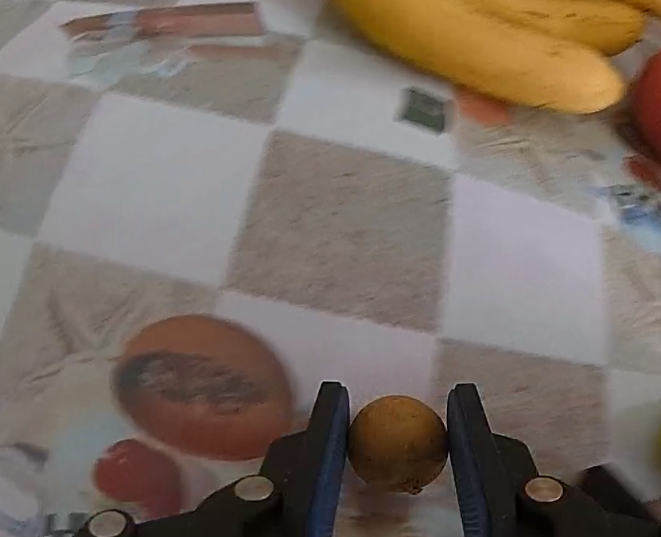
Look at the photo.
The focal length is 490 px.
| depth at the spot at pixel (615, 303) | 6.3 in |
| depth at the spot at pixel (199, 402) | 5.0 in |
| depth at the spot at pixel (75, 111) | 6.2 in |
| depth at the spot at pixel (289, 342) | 5.4 in |
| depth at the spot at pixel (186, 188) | 6.0 in |
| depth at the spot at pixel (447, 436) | 4.4 in |
